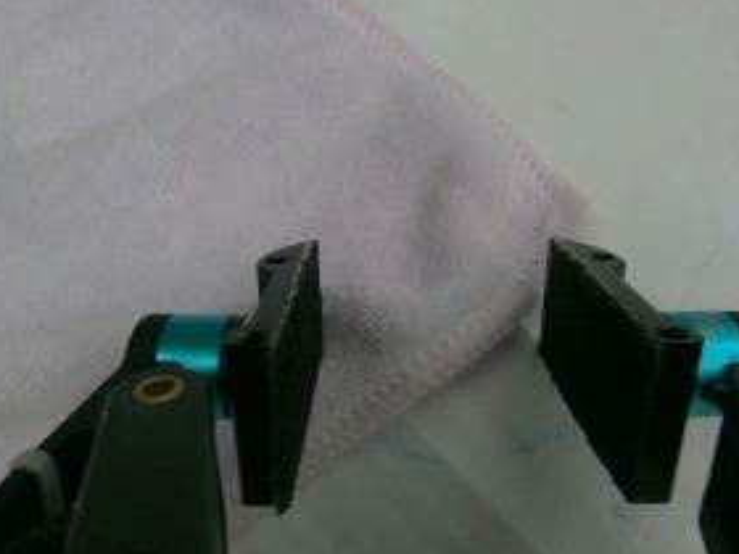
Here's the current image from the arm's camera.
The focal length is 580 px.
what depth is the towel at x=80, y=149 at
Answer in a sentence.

The distance from the camera to the towel at x=80, y=149 comes out to 130 mm.

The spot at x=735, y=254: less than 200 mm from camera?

yes

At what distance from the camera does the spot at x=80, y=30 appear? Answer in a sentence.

The estimated depth of the spot at x=80, y=30 from the camera is 144 mm.

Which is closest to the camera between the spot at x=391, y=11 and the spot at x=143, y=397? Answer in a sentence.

Between the spot at x=391, y=11 and the spot at x=143, y=397, the lens is nearest to the spot at x=143, y=397.

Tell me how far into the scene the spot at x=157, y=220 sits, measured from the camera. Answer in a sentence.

In camera coordinates, the spot at x=157, y=220 has a depth of 122 mm.

